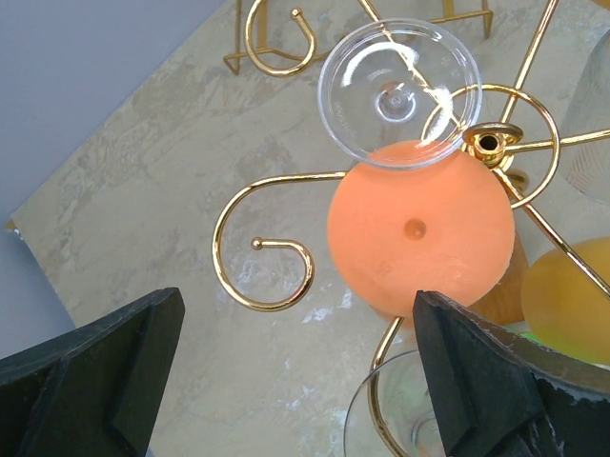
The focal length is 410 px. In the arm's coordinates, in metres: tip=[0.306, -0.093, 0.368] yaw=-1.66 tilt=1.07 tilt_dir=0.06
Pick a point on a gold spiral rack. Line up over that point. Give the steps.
Gold spiral rack: at (498, 156)
Going straight down, the gripper lands at: (388, 311)
Gap right in the image ≈ 0.079 m
Gap up in the image ≈ 0.062 m
Image right, in the arm's axes = (cos(yaw), sin(yaw)) = (cos(-1.66), sin(-1.66)) = (-0.089, -0.996)
Image up, in the arm's axes = (-sin(yaw), cos(yaw)) = (0.996, -0.089)
Move = gap right × image right + gap up × image up = 0.079 × (-0.089, -0.996) + 0.062 × (0.996, -0.089) = (0.055, -0.084) m
Goal = tip + move = (0.306, -0.093) + (0.055, -0.084) = (0.361, -0.177) m
Distance to move = √(0.055² + (-0.084)²) = 0.100 m
Lined up before the move (within 0.02 m)? 0.100 ≥ 0.02, so no
